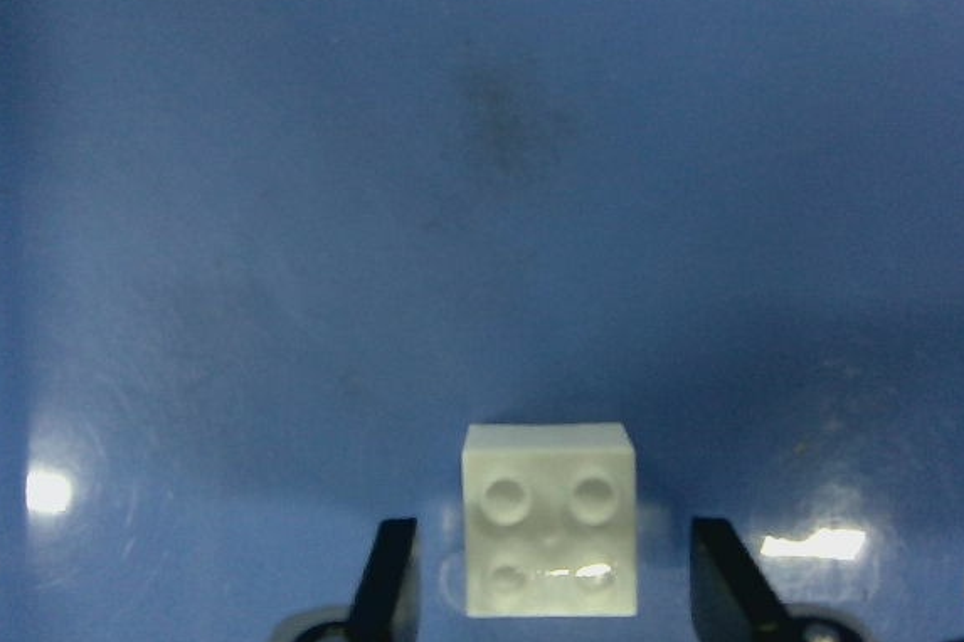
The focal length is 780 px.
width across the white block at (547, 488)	32 mm
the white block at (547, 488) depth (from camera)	149 mm
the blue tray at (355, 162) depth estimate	166 mm
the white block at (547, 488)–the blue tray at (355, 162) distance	78 mm
